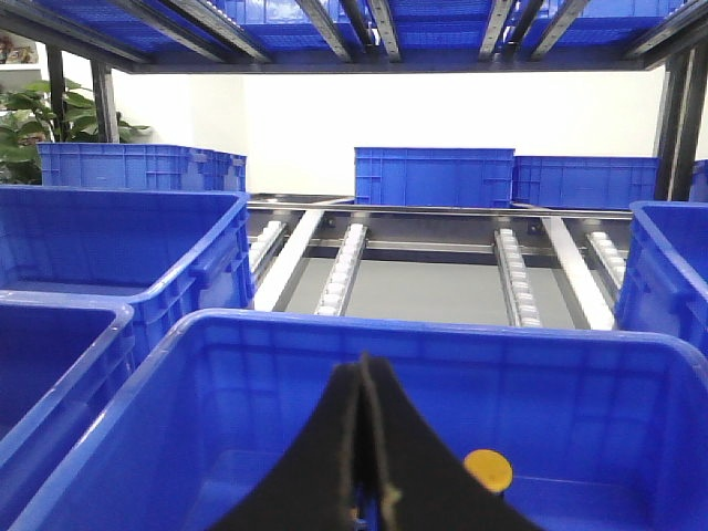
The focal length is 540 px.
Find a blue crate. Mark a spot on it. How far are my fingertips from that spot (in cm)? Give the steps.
Where the fingertips would meet: at (364, 402), depth ≈ 11.7 cm
Blue crate: at (394, 176), depth ≈ 152.0 cm
Ahead = object depth - fingertip depth = 152.0 - 11.7 = 140.3 cm
Right of the fingertips ≈ 12.0 cm
Down from the fingertips ≈ -24.6 cm
Distance = √(ahead² + right² + down²) = √(140.3² + 12.0² + (-24.6)²) = 142.9 cm
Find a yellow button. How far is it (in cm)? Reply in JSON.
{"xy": [488, 465], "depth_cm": 43.6}
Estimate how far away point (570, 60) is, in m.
1.970
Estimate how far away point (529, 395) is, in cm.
47.8
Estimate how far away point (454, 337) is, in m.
0.464
